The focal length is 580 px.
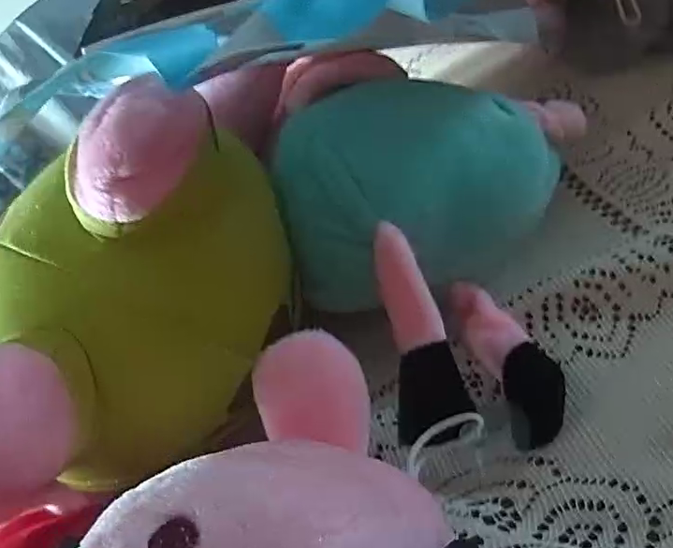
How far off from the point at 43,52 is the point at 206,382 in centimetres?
117.3

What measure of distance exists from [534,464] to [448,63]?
0.911 feet

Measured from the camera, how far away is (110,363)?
0.144 metres

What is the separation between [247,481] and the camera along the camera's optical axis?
94 millimetres

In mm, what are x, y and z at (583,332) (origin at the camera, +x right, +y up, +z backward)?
(79, -15, -172)

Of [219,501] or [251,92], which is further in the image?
[251,92]

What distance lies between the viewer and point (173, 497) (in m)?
0.092

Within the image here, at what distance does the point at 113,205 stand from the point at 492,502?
128 mm

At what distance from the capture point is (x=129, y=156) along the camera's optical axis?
12.5 cm

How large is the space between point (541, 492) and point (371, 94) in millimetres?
146

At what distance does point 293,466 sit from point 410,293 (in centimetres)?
8.4

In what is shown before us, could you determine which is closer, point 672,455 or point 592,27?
point 672,455

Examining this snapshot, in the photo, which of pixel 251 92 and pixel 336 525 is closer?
pixel 336 525

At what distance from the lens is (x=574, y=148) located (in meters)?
0.235

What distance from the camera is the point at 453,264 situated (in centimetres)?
19.1

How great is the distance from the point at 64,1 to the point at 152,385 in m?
1.294

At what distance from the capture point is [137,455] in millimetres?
148

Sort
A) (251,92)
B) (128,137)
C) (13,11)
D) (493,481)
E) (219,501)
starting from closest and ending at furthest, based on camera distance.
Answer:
(219,501)
(128,137)
(493,481)
(251,92)
(13,11)

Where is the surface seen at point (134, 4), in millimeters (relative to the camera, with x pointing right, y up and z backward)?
(-589, 873, -1594)

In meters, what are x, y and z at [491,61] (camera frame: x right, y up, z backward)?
(0.095, 0.132, -0.327)

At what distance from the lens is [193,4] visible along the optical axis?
178.1cm

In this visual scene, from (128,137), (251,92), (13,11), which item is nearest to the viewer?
(128,137)

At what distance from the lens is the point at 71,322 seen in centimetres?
14.3
